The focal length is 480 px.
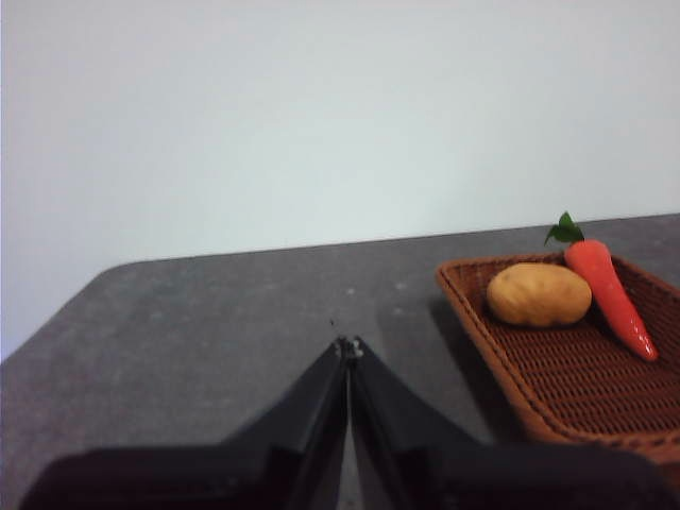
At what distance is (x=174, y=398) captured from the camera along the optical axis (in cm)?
41.6

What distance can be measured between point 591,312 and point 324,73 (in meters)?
0.468

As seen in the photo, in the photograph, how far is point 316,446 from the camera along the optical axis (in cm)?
8.4

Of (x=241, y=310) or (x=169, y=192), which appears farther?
(x=169, y=192)

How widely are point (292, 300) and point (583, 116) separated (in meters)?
0.528

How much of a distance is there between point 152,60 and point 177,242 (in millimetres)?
263

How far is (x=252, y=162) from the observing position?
2.365 ft

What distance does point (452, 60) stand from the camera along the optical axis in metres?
0.696

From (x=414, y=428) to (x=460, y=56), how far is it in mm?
704

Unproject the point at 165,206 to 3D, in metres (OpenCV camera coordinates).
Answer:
(-0.276, -0.074, 0.732)

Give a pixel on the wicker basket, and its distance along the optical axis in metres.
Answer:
(574, 383), 0.385 metres

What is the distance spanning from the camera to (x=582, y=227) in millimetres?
783

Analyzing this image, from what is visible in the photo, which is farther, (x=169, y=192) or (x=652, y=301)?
(x=169, y=192)

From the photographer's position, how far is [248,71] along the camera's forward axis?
679 mm

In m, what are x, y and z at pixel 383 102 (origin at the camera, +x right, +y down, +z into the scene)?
(0.051, -0.225, 0.709)

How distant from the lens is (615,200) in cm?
80.1

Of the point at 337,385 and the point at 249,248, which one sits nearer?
the point at 337,385

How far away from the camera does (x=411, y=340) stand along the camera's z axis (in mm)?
484
